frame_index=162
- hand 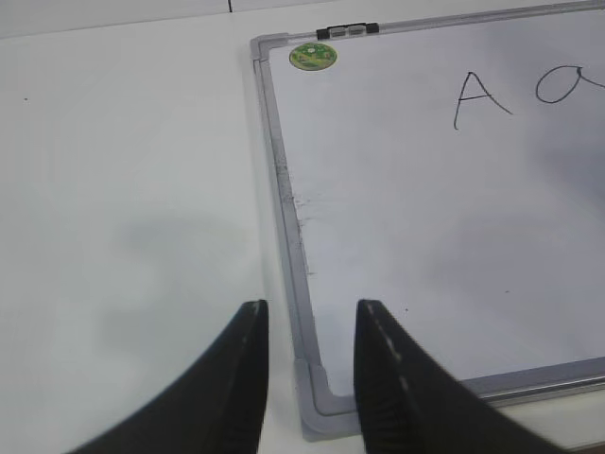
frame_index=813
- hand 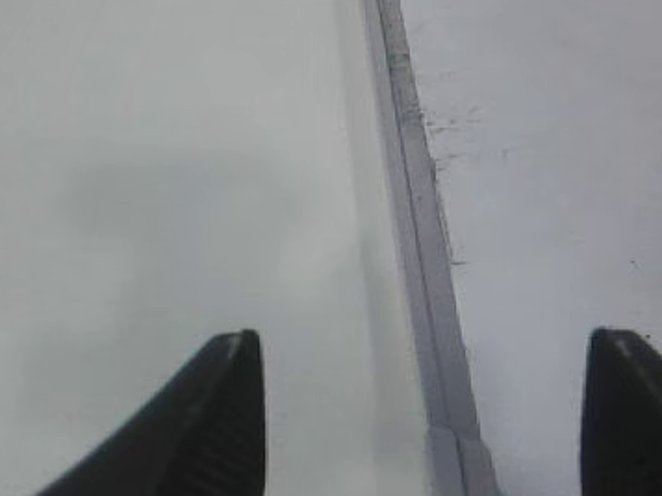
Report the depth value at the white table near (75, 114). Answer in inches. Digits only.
16.7

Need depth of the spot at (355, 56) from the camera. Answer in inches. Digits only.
16.8

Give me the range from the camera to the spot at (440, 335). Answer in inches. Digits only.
13.4

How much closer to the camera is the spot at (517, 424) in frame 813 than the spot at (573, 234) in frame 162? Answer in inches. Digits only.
2.0

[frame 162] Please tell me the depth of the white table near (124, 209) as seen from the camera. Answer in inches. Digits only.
16.0

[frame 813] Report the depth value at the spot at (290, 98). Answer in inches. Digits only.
16.3

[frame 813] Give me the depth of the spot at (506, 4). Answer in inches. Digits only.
17.0

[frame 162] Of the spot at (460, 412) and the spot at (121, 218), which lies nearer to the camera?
spot at (460, 412)

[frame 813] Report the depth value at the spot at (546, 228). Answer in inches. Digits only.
14.1

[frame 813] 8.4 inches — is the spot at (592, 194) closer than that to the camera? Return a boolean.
false

